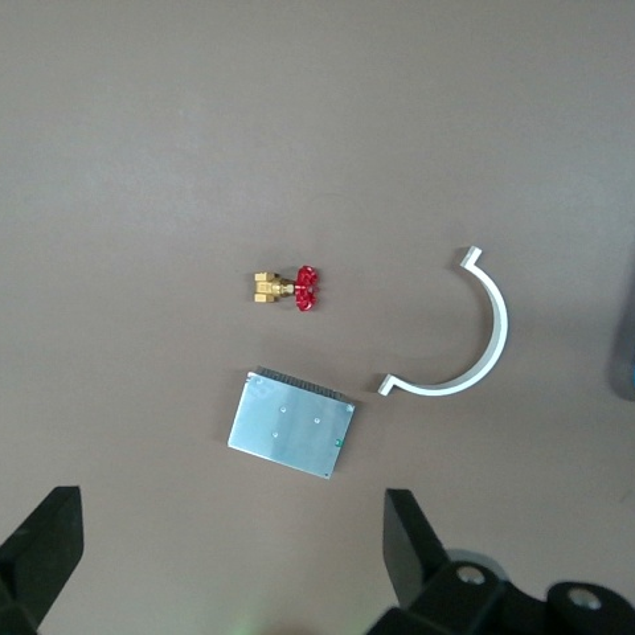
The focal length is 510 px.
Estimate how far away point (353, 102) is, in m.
0.57
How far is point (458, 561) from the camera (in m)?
0.11
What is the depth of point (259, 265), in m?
0.62
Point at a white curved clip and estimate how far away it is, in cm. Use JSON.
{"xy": [474, 376], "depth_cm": 58.7}
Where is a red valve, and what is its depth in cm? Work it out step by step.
Pixel: (306, 281)
Endpoints: (306, 266), (306, 310)
Apparent size = 310 - 266 = 44 px
Actual size: about 4.9 cm
Depth = focal length * actual size / apparent size = 510 * 4.9 / 44 = 56.8 cm
